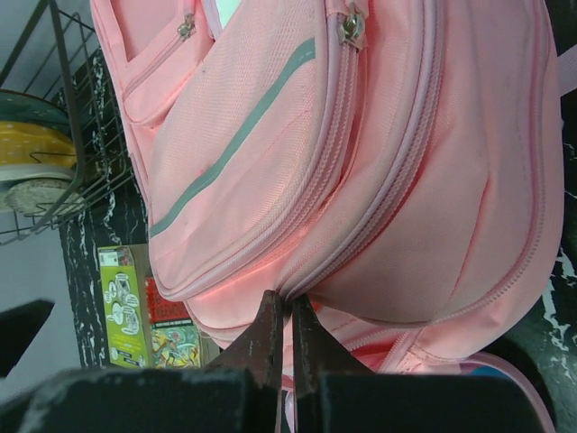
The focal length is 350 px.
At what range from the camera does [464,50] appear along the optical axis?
11.8 centimetres

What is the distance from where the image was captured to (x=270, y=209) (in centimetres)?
13.8

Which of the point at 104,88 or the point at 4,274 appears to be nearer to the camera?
the point at 104,88

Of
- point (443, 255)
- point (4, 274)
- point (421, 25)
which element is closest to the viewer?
point (421, 25)

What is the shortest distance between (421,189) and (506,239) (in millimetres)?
45

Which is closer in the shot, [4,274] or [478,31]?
[478,31]

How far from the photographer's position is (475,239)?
0.138 meters

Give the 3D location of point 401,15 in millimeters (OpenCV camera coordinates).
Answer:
(36, -68, 115)

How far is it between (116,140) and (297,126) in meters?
0.512

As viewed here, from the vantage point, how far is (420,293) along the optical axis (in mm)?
143

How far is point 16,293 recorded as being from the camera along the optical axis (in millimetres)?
694

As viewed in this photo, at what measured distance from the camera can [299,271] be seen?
13.3 cm

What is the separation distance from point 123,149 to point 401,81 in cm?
51.4

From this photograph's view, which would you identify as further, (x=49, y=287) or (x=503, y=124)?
(x=49, y=287)

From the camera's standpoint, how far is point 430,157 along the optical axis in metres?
0.126

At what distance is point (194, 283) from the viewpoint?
0.173m

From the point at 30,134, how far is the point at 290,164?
54.6 centimetres

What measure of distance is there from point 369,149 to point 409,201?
0.025 m

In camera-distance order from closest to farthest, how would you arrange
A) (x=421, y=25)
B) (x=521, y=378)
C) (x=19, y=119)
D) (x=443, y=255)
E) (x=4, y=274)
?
(x=421, y=25), (x=443, y=255), (x=521, y=378), (x=19, y=119), (x=4, y=274)

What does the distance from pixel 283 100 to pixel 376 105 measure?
35 mm

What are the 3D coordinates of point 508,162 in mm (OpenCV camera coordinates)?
(82, -22, 134)

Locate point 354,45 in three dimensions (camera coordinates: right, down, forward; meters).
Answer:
(0.021, -0.059, 0.119)

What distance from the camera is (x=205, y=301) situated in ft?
0.593
